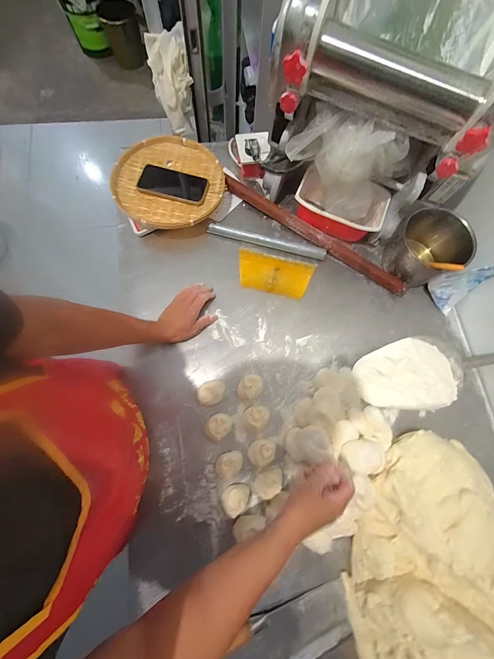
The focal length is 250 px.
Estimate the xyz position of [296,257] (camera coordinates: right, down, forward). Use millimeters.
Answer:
(123, -180, 634)

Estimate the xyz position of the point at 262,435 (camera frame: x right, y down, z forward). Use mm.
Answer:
(32, 220, 528)

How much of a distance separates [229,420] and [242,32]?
167.6 centimetres

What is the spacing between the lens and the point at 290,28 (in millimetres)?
359

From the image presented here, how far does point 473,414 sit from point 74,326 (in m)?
0.800

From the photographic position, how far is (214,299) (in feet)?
1.963

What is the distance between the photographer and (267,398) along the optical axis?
544 mm

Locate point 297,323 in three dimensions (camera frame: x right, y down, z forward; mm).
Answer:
(116, -13, 587)

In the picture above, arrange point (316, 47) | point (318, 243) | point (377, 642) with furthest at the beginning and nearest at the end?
point (318, 243) > point (377, 642) > point (316, 47)

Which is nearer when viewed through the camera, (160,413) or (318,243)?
(160,413)

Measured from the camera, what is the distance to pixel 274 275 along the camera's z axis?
60.9 cm

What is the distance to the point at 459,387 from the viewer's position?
51.5 cm

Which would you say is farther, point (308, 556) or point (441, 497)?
point (308, 556)

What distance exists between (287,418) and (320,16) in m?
0.633

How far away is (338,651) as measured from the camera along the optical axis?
44.9 centimetres

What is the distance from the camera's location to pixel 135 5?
172.5cm

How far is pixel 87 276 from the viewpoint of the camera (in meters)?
1.543

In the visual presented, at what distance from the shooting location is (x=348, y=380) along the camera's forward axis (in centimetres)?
56.1

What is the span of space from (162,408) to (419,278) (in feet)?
2.118

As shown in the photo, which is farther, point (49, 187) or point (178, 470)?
point (49, 187)

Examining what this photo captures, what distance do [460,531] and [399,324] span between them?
39.0 cm

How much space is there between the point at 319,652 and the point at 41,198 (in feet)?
7.390

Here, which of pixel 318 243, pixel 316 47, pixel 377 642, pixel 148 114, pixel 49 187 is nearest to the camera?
pixel 316 47
